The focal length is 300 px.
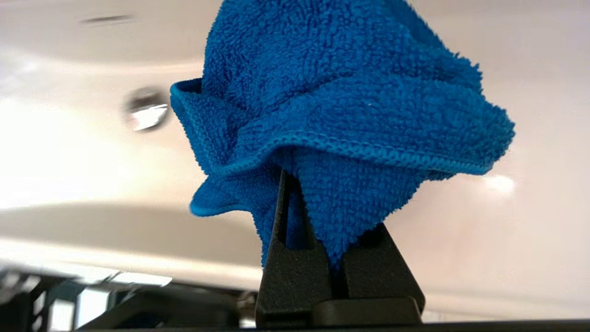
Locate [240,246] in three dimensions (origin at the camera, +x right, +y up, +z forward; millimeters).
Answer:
(-74, -105, 395)

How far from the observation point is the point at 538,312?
307 millimetres

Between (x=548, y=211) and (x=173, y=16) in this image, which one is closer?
(x=548, y=211)

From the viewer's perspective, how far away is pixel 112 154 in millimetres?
507

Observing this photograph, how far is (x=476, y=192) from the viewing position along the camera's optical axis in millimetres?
328

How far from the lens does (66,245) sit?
0.455 metres

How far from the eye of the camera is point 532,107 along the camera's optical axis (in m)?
0.315

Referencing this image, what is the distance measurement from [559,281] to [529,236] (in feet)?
0.168

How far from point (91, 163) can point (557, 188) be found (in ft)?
2.168

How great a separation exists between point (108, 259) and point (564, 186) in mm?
576

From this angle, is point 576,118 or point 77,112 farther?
point 77,112

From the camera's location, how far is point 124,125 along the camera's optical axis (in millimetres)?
508

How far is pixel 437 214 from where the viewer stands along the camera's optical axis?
337mm

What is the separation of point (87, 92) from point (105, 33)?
6.23 inches

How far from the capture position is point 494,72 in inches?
12.78

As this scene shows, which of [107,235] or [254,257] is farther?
[107,235]

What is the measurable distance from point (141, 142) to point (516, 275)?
55.2cm

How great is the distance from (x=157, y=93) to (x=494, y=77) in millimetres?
483

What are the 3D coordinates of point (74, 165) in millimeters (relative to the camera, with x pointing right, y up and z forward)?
(-383, 3, 511)

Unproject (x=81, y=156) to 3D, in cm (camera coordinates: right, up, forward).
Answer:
(-37.2, 1.9, 51.3)

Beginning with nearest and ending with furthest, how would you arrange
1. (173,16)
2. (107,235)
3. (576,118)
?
1. (576,118)
2. (173,16)
3. (107,235)

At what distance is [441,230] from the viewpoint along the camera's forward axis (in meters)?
0.335

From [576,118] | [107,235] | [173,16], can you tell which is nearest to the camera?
[576,118]
